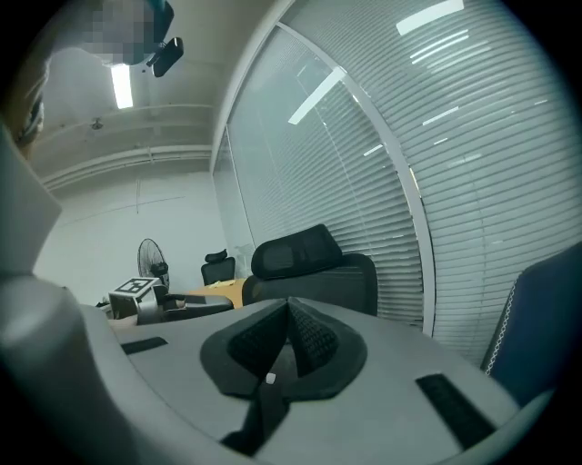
### Which is nearer in depth, the spot at [193, 173] or the chair near [314, 263]?
the chair near [314, 263]

### Would you say the spot at [235, 273] sits under 300 cm away from the camera? (Y/N)
Y

